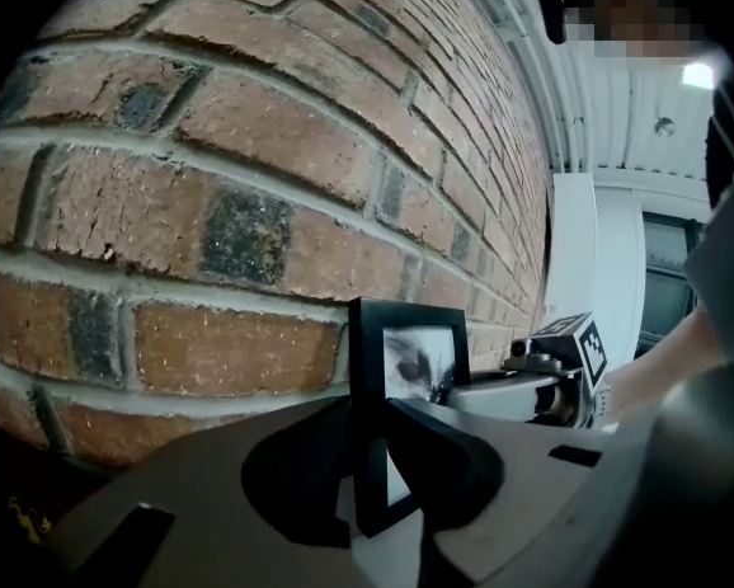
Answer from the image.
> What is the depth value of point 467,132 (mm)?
183 millimeters.
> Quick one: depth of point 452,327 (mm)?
145 millimeters.
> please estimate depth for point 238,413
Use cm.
8.5 centimeters.
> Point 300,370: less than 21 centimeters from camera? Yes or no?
Yes.
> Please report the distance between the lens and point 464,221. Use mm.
196 millimeters.
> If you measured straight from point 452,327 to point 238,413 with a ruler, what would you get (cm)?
15.8 centimeters.
